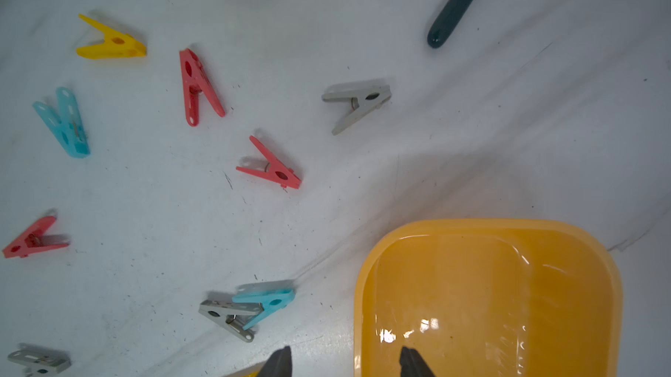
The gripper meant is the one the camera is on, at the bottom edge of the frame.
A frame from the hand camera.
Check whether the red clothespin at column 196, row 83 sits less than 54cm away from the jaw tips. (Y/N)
Y
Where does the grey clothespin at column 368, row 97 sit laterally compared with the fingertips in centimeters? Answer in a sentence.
It comes to 1.6cm right.
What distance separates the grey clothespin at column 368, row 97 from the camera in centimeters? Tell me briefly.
Maybe 20.6cm.
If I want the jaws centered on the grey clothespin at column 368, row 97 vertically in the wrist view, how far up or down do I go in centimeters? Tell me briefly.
Should be 8.2cm up.
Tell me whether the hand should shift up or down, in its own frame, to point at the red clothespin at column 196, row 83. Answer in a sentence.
Go up.
